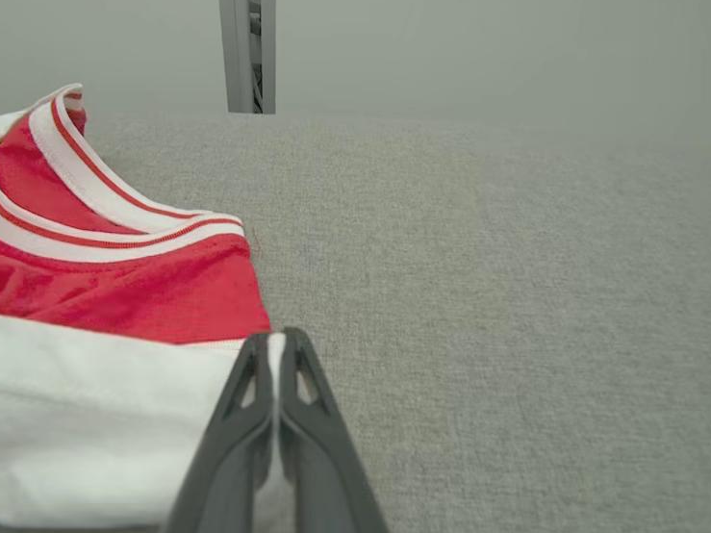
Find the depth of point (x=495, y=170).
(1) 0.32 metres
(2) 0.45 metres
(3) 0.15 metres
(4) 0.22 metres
1
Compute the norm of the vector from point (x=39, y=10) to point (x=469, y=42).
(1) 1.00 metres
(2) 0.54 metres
2
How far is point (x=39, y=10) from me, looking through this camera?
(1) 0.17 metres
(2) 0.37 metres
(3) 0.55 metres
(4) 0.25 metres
3
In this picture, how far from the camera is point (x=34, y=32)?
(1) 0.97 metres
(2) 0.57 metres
2
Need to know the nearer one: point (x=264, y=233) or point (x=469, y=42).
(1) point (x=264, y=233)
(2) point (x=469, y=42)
1
